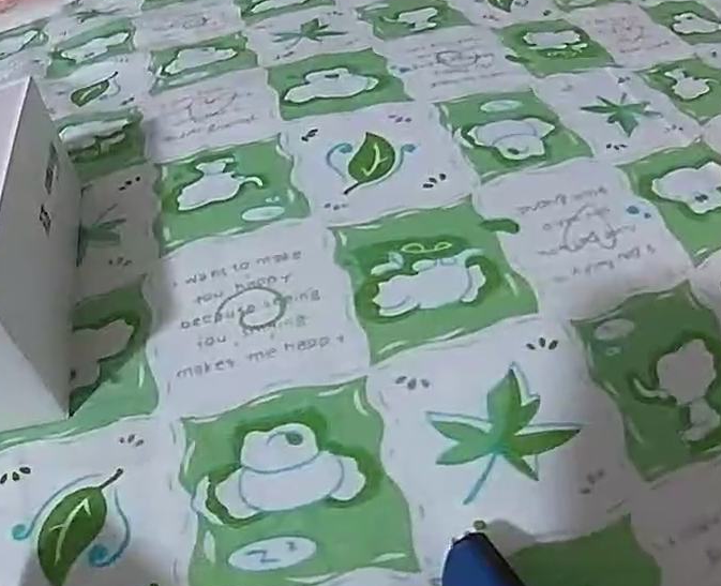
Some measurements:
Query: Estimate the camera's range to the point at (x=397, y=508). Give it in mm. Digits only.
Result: 124
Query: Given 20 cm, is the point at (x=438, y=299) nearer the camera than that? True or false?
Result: true
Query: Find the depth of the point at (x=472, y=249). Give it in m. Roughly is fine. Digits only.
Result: 0.17
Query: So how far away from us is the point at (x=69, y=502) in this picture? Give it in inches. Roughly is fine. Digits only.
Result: 5
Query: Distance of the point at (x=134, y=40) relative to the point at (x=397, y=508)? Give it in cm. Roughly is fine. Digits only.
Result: 25
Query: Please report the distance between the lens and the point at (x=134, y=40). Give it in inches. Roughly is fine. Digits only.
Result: 11
